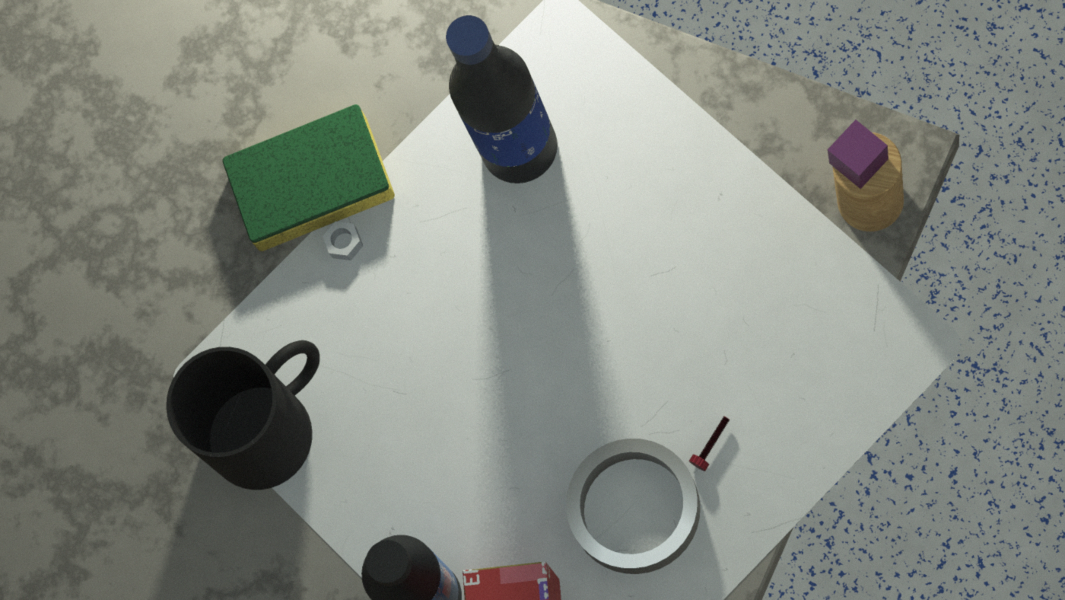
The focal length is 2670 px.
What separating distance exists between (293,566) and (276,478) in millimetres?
67

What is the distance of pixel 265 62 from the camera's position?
2114 millimetres

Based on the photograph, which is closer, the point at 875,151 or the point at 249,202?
the point at 875,151

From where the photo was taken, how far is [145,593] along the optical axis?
2007 mm

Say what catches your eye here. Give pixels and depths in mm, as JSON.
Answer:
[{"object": "mug", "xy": [239, 408], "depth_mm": 2032}]

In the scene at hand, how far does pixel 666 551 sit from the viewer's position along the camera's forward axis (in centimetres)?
193.1

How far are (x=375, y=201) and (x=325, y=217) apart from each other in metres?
0.041

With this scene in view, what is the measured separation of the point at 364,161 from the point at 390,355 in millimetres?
151

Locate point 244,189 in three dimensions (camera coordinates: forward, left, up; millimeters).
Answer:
(2055, 222, 85)

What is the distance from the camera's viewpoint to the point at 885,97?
2.977 meters

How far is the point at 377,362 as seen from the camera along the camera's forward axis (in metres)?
2.030

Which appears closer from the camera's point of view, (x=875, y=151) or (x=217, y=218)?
(x=875, y=151)

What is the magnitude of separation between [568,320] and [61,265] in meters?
0.406

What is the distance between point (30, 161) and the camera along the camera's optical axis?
212.1 cm

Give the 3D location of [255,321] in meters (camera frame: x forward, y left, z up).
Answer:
(2.054, 0.213, -0.017)

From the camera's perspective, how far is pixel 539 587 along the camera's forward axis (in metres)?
1.888

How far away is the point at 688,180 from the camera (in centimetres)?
203.3

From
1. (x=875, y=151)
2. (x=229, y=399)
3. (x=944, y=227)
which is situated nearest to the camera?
(x=875, y=151)
